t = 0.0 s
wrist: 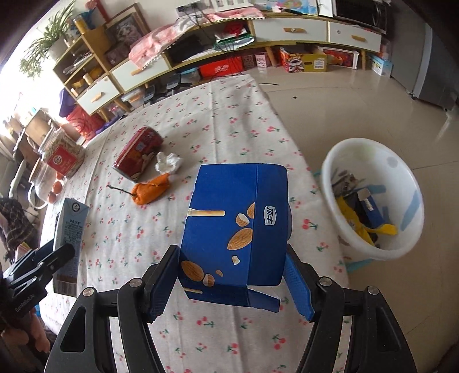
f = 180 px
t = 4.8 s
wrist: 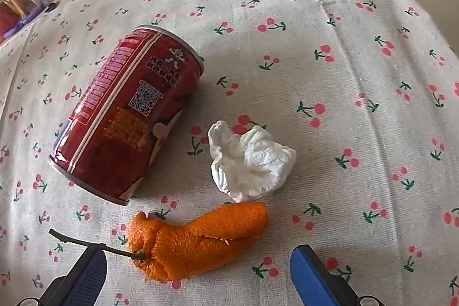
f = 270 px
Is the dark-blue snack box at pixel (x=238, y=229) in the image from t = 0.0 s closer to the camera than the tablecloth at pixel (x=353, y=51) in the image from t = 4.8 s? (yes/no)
Yes
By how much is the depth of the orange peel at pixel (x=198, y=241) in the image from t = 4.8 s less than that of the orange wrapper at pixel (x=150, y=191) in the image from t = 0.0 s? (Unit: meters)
0.106
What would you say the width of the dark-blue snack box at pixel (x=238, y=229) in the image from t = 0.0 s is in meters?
0.068
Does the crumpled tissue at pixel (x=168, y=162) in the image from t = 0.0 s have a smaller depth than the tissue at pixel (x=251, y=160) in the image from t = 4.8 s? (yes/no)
No
